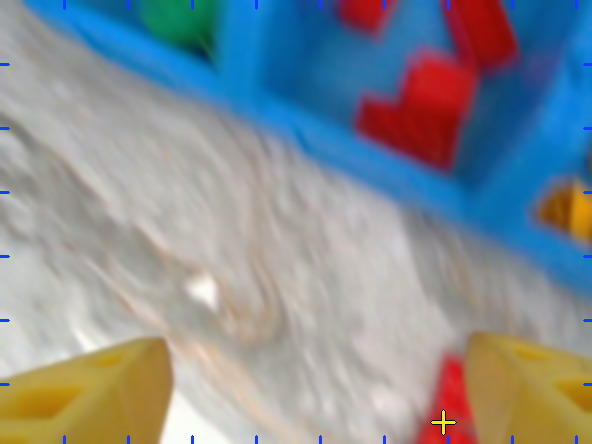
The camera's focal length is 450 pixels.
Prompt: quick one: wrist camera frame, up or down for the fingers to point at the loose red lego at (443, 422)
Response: It's down.

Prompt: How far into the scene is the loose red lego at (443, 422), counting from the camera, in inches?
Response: The camera is 10.1 inches from the loose red lego at (443, 422).

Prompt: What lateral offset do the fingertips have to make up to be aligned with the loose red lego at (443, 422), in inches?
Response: My estimate is 3.0 inches to the right.

